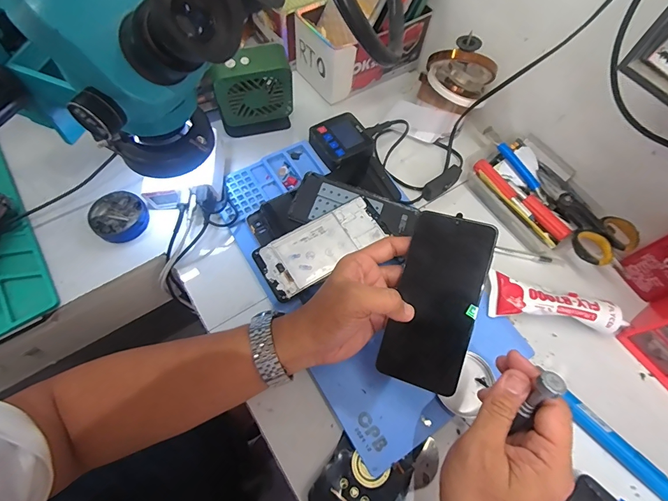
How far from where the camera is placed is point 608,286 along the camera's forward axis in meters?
0.457

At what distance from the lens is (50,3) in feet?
0.764

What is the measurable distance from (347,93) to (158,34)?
38.5cm

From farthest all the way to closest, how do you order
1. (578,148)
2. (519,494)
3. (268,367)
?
(578,148)
(268,367)
(519,494)

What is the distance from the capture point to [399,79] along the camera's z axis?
2.015 ft

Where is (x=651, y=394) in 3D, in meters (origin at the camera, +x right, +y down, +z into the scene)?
(0.347, 0.157, 0.400)

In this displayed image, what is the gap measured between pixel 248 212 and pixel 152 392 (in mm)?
223

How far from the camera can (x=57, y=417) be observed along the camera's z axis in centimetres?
32.2

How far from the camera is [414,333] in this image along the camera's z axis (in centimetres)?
33.8

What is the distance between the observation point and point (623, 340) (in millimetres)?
416

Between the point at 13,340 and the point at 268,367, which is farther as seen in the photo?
the point at 13,340

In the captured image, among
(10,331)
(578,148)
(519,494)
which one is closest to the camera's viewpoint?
(519,494)

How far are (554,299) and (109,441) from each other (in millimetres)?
467

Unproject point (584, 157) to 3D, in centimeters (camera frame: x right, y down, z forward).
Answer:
(31.1, -11.5, 45.4)

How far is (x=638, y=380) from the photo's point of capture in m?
0.406

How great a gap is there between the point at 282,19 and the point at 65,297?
452mm

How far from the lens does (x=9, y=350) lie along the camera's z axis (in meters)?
0.408

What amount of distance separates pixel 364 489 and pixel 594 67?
49.9 centimetres

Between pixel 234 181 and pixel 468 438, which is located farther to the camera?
pixel 234 181

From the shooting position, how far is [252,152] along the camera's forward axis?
528mm

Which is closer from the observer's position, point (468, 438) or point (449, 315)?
point (468, 438)

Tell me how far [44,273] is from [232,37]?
1.204ft

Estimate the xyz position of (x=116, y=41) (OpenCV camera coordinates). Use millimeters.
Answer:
(-137, -132, 231)
